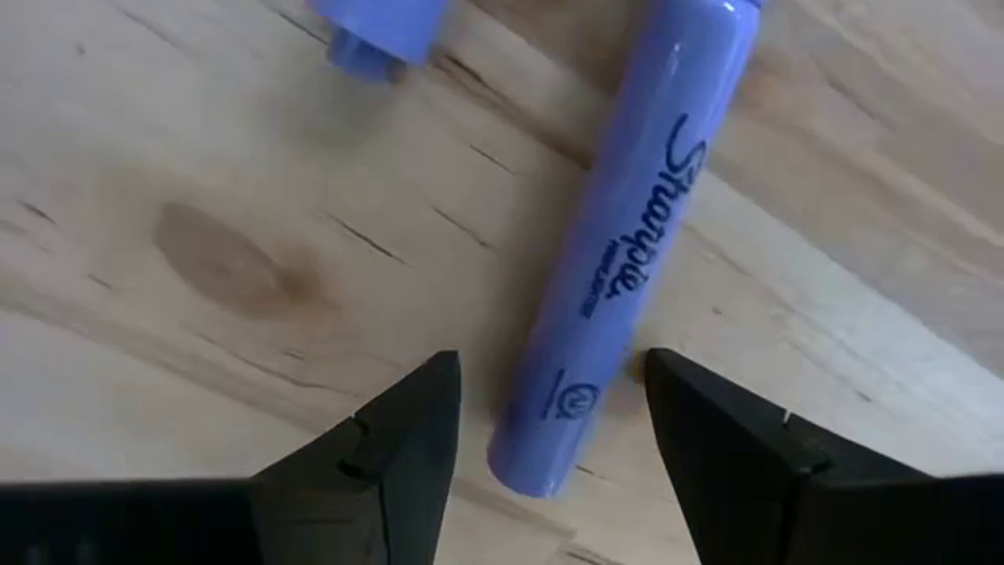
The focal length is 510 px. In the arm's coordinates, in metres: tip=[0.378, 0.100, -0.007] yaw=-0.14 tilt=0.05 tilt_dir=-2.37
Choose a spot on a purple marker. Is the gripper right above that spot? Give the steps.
Purple marker: at (698, 33)
Going straight down, the gripper lands at: (559, 369)
Error right in the image ~ 0.018 m
Error up in the image ~ 0.064 m
Image right, in the arm's axes = (cos(yaw), sin(yaw)) = (cos(-0.14), sin(-0.14)) = (0.990, -0.140)
Image up, in the arm's axes = (-sin(yaw), cos(yaw)) = (0.140, 0.990)
Move = error right * image right + error up * image up = 0.018 * (0.990, -0.140) + 0.064 * (0.140, 0.990) = (0.027, 0.061) m
Target = tip + move = (0.378, 0.100) + (0.027, 0.061) = (0.405, 0.161) m
Distance to move = sqrt(0.027**2 + 0.061**2) = 0.067 m
Lined up (within 0.02 m)? 0.067 >= 0.02, so no
